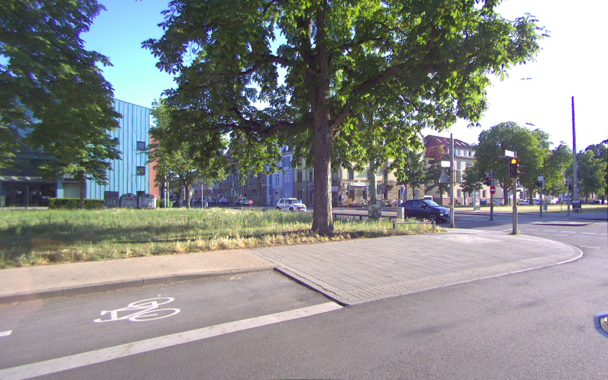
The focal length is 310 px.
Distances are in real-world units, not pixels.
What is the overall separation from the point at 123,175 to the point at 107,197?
14.0 meters

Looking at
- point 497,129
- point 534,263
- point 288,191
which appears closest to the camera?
point 534,263

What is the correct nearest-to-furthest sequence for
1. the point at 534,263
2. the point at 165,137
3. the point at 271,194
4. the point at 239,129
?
the point at 534,263 → the point at 165,137 → the point at 239,129 → the point at 271,194

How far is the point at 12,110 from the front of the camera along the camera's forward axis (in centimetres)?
906

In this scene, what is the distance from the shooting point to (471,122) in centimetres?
1067

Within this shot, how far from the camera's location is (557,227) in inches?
579

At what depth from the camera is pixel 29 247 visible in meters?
6.62

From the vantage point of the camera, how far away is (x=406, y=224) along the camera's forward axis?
42.0 ft

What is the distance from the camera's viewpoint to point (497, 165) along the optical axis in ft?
191

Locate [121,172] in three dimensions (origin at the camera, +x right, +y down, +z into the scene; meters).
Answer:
(-24.22, -2.51, 40.87)

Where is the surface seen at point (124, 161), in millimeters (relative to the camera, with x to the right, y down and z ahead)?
(-23995, -3828, 41089)

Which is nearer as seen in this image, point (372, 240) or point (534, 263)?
point (534, 263)

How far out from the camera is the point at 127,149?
4127cm

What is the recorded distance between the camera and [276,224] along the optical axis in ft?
38.9

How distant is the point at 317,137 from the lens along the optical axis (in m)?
9.86

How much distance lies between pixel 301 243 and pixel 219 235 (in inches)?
87.8

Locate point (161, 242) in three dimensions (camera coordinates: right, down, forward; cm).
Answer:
(-366, 121, 787)

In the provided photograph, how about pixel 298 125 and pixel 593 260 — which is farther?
pixel 298 125

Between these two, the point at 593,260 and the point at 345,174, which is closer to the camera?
the point at 593,260

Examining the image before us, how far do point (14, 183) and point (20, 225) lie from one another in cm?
3453

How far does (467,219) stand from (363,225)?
1142 cm

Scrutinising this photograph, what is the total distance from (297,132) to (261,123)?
159 cm

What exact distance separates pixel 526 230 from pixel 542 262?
8.66 meters
